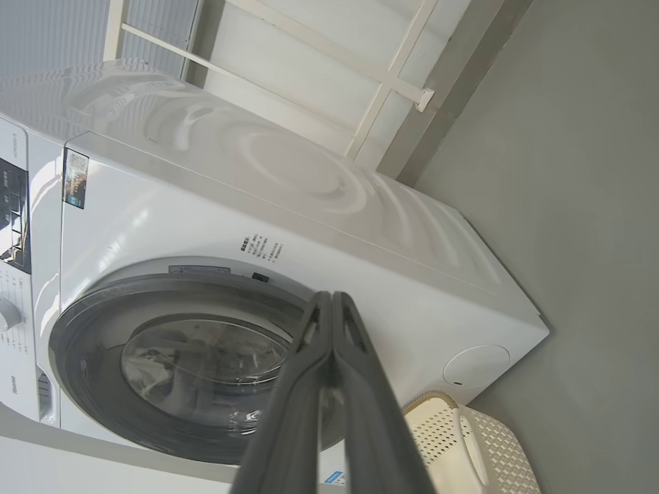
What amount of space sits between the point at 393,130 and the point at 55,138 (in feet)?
3.28

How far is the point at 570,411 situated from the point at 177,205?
22.24 inches

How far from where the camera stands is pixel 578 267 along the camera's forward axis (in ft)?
1.67

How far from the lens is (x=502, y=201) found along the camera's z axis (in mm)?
720

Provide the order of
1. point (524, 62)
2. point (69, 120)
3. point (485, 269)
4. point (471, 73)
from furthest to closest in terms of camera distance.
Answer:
point (471, 73), point (524, 62), point (485, 269), point (69, 120)

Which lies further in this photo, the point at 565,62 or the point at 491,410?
the point at 565,62

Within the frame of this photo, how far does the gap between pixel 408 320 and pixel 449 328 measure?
64 millimetres

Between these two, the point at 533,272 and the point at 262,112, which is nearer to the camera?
the point at 533,272

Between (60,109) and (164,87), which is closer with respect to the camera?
(60,109)

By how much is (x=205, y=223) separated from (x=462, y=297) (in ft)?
1.10

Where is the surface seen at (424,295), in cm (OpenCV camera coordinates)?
(12.5, 6.3, 43.7)

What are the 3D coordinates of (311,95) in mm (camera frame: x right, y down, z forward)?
(-54, -482, 1062)

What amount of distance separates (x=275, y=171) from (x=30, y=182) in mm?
288

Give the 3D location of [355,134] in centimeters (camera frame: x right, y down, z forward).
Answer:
(8.9, -36.1, 108.1)

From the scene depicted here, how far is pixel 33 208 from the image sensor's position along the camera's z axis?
363 mm

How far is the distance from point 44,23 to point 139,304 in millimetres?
1122

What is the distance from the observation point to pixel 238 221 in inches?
14.78

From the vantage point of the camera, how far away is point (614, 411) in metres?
0.40

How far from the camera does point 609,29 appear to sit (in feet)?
1.98

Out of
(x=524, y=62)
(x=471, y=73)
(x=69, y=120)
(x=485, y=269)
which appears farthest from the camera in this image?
(x=471, y=73)

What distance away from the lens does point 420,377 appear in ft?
1.72

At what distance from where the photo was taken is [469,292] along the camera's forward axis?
1.534ft

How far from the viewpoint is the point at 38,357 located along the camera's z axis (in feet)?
1.59
